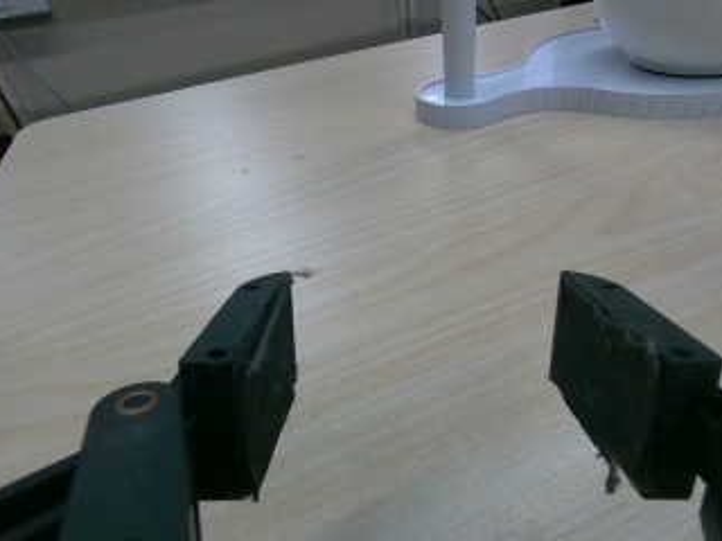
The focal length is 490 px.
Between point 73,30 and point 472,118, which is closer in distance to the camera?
point 472,118

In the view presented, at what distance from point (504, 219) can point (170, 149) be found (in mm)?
229

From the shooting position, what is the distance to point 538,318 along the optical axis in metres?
0.17

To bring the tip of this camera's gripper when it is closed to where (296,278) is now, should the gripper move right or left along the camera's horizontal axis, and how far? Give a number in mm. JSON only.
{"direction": "left", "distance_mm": 42}

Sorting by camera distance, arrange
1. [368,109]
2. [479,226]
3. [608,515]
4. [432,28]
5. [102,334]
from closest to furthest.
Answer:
[608,515]
[102,334]
[479,226]
[368,109]
[432,28]

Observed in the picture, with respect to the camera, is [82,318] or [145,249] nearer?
[82,318]

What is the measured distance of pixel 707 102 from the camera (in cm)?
27.9

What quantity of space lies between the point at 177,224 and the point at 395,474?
17.7 centimetres

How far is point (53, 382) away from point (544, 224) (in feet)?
0.67

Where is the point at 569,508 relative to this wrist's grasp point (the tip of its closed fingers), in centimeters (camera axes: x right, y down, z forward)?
(3.6, 5.1, 0.5)

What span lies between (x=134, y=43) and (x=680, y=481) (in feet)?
4.92

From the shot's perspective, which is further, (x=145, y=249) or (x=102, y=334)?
(x=145, y=249)

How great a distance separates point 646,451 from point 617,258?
14.1 centimetres

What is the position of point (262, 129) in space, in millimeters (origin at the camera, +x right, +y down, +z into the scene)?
(-68, -98, 344)

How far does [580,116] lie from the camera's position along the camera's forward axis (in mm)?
305

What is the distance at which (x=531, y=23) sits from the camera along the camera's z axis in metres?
0.51

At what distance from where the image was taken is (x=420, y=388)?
153mm

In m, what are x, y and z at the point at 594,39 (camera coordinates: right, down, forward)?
(0.185, -0.183, 0.376)

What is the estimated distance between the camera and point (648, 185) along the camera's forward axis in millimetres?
233

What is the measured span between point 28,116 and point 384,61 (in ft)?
4.03

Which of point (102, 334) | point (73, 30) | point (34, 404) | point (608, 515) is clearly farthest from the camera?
point (73, 30)

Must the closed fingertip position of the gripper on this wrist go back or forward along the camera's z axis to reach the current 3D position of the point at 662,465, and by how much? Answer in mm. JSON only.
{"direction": "back", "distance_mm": 43}

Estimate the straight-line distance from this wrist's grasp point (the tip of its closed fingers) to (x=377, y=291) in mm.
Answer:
80

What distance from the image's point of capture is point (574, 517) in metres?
0.12

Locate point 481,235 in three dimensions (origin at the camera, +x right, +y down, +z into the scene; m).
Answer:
(0.054, -0.016, 0.215)

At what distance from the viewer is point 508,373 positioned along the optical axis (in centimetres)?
15.4

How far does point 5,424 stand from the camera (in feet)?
0.53
